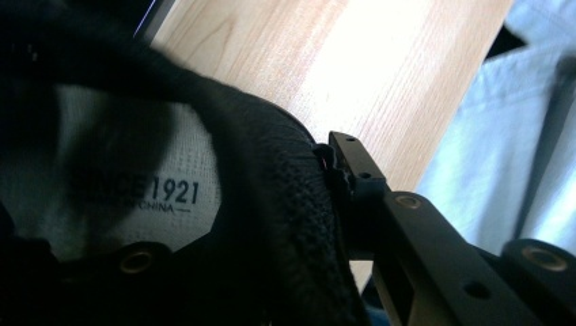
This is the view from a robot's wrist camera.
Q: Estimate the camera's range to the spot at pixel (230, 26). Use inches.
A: 5.2
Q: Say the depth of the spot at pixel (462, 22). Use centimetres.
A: 16.0
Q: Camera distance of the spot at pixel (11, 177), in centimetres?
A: 9.8
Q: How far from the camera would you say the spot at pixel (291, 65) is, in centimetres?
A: 14.0
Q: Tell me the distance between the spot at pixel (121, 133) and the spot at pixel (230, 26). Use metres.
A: 0.066
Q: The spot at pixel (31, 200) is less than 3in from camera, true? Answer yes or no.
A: no
